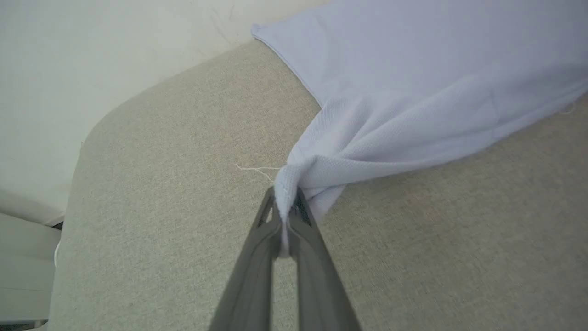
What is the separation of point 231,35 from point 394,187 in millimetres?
455

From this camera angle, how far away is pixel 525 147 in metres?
0.171

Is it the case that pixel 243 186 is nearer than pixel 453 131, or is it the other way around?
pixel 453 131

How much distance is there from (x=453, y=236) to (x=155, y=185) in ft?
0.968

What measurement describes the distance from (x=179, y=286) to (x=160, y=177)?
0.427 feet

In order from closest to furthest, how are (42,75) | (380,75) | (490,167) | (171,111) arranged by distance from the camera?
(490,167), (380,75), (171,111), (42,75)

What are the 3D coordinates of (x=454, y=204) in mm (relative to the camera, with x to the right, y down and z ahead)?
(120, 34, 165)

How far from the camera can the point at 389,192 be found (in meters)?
0.178

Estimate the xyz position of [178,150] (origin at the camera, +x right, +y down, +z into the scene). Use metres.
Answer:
(-0.142, -0.011, 0.282)

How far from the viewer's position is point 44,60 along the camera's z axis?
0.398 m

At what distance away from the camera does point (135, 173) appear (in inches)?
11.05

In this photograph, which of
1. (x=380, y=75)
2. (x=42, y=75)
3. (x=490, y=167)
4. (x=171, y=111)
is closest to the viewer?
(x=490, y=167)

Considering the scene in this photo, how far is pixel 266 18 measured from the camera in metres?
0.458

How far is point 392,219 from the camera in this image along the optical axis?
16.9 centimetres

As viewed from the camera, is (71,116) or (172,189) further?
(71,116)

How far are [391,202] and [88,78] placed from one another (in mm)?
599

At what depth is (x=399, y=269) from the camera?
0.155m

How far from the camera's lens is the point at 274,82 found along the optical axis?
285 mm

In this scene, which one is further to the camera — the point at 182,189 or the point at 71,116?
the point at 71,116

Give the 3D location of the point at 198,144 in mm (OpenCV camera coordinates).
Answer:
(-114, -17, 276)

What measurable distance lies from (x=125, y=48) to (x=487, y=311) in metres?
0.621

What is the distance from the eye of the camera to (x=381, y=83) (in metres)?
0.228

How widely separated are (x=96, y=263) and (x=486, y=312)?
1.145 ft
